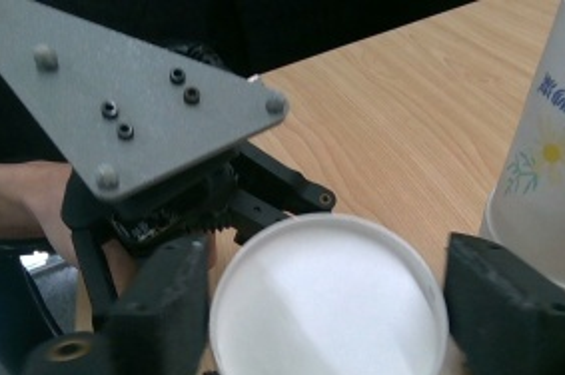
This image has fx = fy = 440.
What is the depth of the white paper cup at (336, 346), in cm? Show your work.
Actual size ~ 4.5 cm
Opposite edges: (212, 346), (444, 346)
Apparent size = 444 - 212 = 232 px
Depth = focal length * actual size / apparent size = 440 * 4.5 / 232 = 8.5 cm
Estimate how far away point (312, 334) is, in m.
0.087
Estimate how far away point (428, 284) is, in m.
0.091
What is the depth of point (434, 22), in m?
0.516
